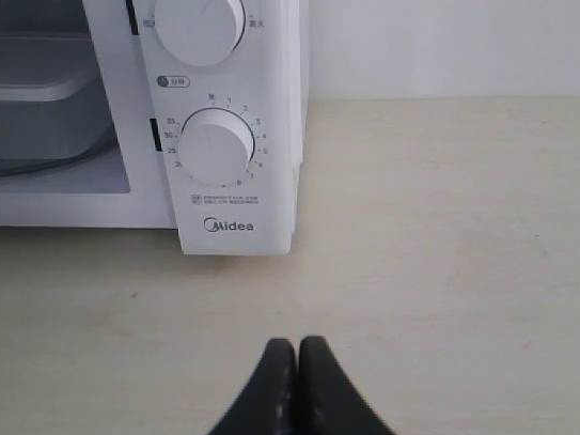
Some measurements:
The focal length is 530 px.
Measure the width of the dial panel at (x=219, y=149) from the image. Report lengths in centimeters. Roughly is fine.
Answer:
about 4 cm
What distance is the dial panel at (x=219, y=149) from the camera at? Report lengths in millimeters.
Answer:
about 319 mm
